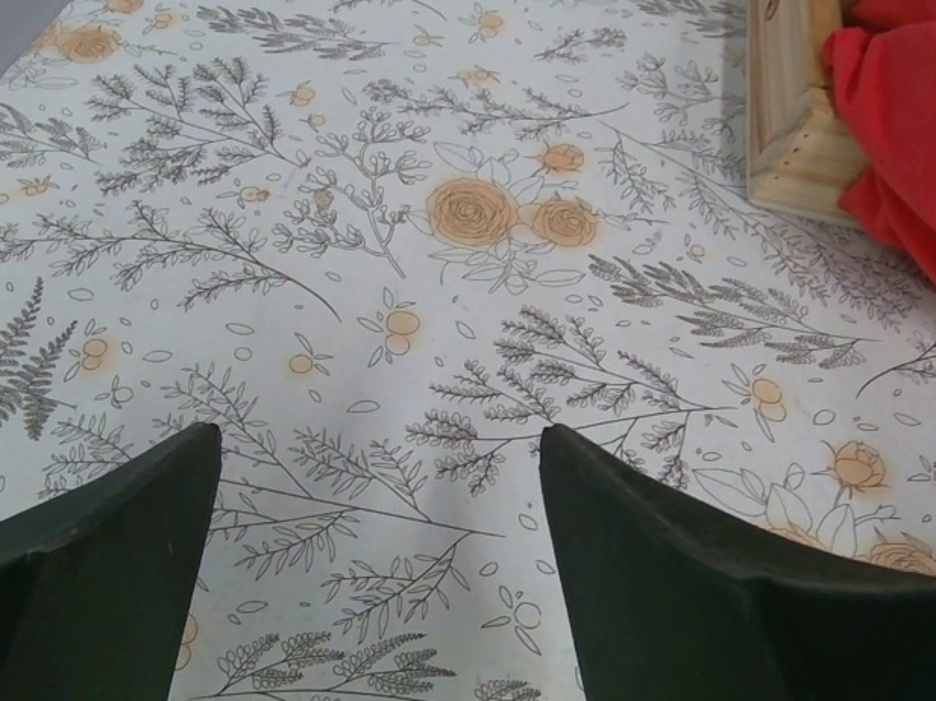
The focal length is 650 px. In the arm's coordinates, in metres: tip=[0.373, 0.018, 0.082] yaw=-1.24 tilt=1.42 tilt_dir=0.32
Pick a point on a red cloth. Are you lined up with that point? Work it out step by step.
Red cloth: pixel (932, 61)
Where the gripper would land if it went straight down: (374, 532)
Offset right in the picture ≈ 0.178 m
Offset up in the picture ≈ 0.130 m
Picture right, in the arm's axes = (cos(yaw), sin(yaw)) = (cos(-1.24), sin(-1.24)) = (0.325, -0.946)
Picture up, in the arm's axes = (-sin(yaw), cos(yaw)) = (0.946, 0.325)
Move = offset right * picture right + offset up * picture up = 0.178 * (0.325, -0.946) + 0.130 * (0.946, 0.325) = (0.181, -0.126) m
New position = tip + move = (0.373, 0.018) + (0.181, -0.126) = (0.554, -0.108) m
Distance to move = sqrt(0.181^2 + (-0.126)^2) = 0.221 m
Lined up (within 0.02 m)? 0.221 >= 0.02, so no
